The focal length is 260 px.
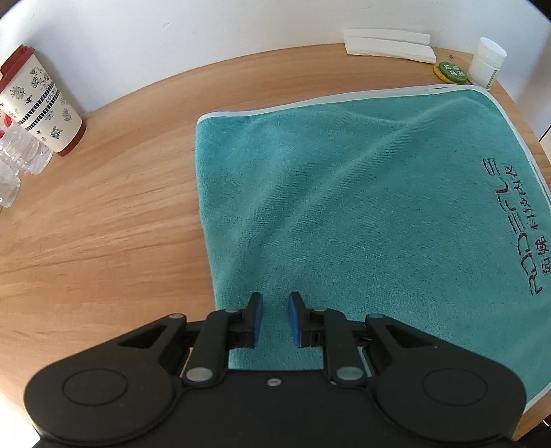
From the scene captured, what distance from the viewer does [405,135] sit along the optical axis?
0.211 m

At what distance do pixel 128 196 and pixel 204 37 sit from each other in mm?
230

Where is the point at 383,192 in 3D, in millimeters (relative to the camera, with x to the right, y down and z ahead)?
(88, -33, 197)

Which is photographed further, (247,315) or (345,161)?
(345,161)

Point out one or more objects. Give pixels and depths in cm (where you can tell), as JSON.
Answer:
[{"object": "white jar", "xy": [487, 60]}, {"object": "teal towel", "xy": [344, 207], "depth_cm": 19.4}]

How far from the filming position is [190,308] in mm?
190

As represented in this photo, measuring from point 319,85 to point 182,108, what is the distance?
0.164 meters

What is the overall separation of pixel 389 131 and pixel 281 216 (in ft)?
0.442

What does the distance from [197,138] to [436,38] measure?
0.388 meters

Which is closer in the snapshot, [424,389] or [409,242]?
[424,389]

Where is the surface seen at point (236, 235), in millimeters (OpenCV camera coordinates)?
(-28, 2, 196)

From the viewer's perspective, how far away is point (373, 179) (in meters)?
0.200

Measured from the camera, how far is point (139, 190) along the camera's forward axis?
0.235 metres

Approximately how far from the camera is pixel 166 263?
0.207 meters

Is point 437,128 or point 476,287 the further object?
point 437,128

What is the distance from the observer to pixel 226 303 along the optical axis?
0.171 m

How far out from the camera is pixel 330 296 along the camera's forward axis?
0.166 metres

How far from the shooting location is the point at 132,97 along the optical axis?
303 mm
